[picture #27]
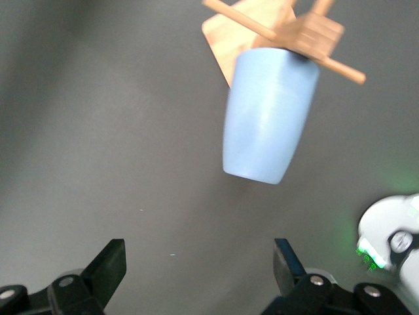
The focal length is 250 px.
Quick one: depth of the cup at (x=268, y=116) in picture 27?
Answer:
8.4 in.
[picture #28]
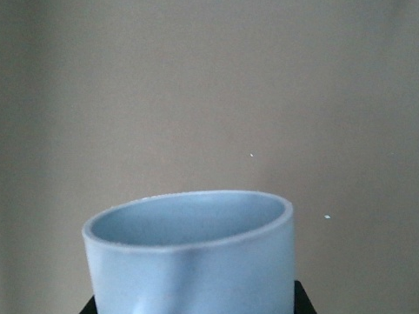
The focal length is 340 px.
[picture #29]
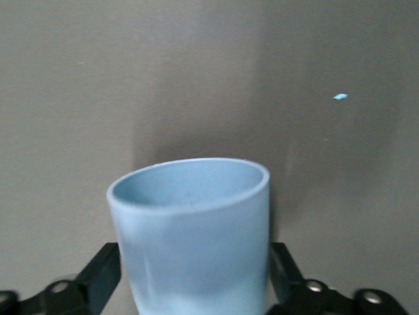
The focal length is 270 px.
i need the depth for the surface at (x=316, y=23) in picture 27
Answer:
6.8 in.
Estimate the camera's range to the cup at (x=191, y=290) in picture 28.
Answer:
3.6 in.
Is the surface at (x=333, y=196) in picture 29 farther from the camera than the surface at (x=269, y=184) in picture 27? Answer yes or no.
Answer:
No.
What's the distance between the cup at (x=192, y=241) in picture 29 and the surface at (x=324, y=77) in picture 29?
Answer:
5.2 in.
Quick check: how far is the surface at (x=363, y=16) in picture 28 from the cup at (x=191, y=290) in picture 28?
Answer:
16.6 in.
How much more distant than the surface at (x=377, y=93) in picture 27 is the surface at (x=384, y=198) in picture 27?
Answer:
3.4 in.
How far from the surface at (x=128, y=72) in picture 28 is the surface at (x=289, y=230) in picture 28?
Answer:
15.5 in.
